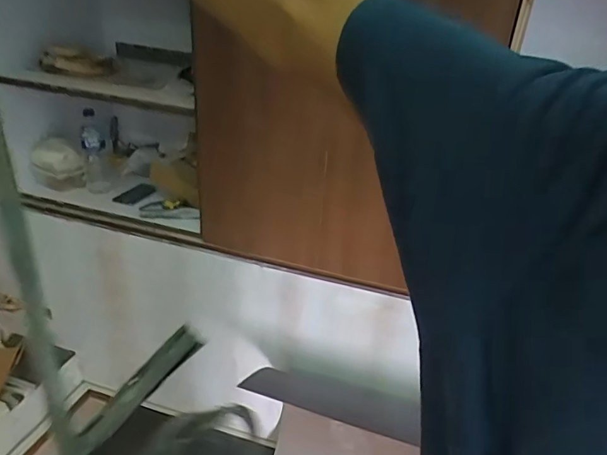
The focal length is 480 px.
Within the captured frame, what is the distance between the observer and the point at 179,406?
152.7cm

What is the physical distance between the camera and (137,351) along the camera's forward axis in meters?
1.449

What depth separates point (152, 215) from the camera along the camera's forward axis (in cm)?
136.7

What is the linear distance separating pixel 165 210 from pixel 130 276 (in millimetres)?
211

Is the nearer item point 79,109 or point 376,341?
point 376,341

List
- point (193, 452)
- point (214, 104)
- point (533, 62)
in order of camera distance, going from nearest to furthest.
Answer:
point (533, 62) < point (214, 104) < point (193, 452)

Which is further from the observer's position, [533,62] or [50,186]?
[50,186]

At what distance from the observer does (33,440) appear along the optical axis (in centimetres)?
146.1

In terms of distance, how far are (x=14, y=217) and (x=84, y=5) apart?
68.7cm

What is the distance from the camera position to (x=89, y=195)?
1426 millimetres

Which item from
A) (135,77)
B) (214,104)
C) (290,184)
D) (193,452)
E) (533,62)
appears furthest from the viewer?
(193,452)

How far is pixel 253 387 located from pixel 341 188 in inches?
19.95

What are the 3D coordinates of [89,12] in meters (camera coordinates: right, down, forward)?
(-0.670, -0.673, 1.546)

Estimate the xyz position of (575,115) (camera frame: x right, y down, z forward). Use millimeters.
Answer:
(119, -49, 205)

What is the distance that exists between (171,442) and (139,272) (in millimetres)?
567

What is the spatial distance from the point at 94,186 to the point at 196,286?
1.546 feet

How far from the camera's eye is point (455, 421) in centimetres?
24.4

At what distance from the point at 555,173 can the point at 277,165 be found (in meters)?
0.969

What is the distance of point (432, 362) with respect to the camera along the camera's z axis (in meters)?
0.249

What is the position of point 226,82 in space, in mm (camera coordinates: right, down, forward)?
(-153, -292, 973)

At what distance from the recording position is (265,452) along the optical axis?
1.483 m

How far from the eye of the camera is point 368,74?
264mm

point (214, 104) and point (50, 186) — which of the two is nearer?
point (214, 104)
